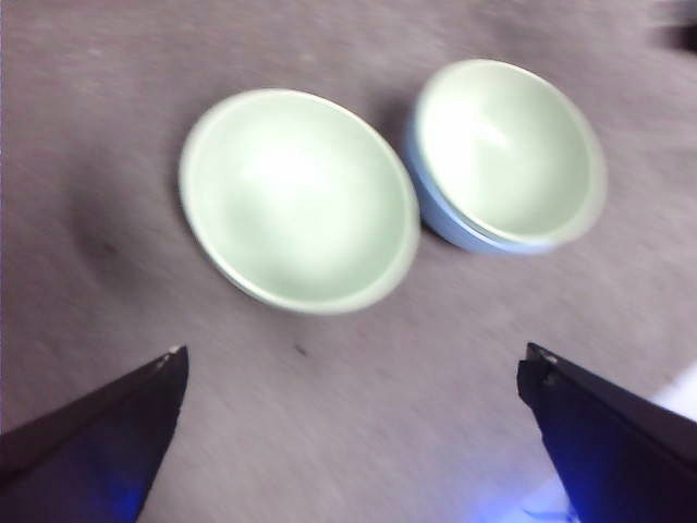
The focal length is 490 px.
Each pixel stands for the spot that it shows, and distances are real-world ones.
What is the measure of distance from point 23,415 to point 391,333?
21.3 cm

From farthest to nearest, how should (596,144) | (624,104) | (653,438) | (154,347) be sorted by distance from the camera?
(624,104)
(596,144)
(154,347)
(653,438)

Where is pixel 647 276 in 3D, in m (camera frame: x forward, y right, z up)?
(0.454, 0.265, -0.013)

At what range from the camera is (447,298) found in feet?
1.202

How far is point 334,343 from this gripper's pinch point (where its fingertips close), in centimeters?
19.1

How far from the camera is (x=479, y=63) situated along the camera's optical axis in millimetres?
373

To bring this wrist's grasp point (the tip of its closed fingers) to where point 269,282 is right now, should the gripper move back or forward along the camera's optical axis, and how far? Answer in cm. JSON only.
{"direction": "forward", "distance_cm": 15.7}

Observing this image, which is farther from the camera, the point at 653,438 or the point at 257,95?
the point at 257,95

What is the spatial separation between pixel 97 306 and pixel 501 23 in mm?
460

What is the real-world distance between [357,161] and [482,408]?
19.0 centimetres

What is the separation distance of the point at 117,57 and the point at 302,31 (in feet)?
0.475

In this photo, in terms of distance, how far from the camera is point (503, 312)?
0.381 meters

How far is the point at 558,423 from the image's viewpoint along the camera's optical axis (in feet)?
0.371

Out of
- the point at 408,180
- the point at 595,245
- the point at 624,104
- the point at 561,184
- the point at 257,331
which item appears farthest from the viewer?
the point at 624,104

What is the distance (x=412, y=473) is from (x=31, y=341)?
9.02 inches

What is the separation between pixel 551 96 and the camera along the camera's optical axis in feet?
1.273

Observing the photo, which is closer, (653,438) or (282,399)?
(653,438)

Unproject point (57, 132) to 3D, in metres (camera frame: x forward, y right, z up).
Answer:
(0.303, -0.182, 0.079)

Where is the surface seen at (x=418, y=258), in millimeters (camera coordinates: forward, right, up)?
(371, 47, 3)

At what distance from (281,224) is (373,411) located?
0.135 meters

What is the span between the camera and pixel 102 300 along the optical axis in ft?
0.920

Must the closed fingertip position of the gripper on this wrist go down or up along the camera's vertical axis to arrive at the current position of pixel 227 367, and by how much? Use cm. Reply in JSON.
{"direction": "down", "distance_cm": 3.5}

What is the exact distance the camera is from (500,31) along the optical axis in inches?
19.80

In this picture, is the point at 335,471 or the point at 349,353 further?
the point at 349,353

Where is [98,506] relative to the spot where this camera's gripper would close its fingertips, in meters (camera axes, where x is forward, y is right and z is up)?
(-0.040, -0.048, -0.019)

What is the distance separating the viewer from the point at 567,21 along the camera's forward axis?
554mm

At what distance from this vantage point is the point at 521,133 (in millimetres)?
405
